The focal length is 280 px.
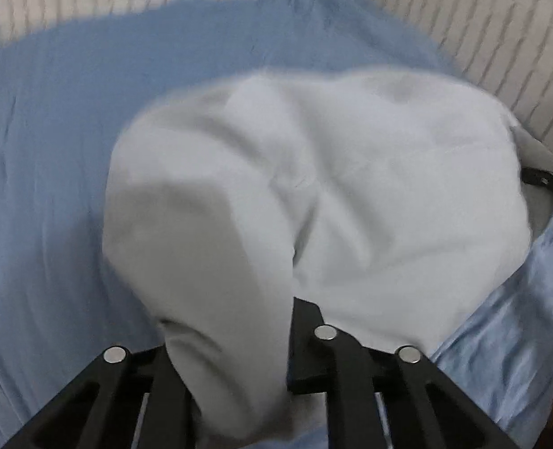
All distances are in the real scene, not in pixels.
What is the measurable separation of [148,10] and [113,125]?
759mm

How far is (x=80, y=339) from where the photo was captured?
192 millimetres

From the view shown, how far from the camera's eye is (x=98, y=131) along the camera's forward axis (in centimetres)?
33.7

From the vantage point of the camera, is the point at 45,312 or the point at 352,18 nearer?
the point at 45,312

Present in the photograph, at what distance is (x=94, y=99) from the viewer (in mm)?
379

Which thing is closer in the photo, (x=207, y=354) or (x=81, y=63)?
(x=207, y=354)

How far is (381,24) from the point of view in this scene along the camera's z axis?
785mm

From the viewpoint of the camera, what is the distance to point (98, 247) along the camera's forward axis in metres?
0.246

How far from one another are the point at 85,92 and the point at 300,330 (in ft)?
1.774

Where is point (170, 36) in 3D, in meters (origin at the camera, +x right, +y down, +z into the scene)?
(-0.258, -0.476, 0.563)

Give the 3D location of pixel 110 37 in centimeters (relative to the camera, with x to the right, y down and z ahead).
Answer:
(-44.9, -52.0, 55.1)

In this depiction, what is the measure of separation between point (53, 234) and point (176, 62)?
410mm

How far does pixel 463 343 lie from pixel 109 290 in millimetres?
329

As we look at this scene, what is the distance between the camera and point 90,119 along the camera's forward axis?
350 mm

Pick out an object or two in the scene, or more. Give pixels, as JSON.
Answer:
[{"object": "blue bedsheet", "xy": [13, 196]}, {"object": "white puffy jacket", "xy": [348, 196]}]

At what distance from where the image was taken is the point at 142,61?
0.467m

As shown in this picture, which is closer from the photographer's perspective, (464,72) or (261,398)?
(261,398)

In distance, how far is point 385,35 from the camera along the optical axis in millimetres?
743
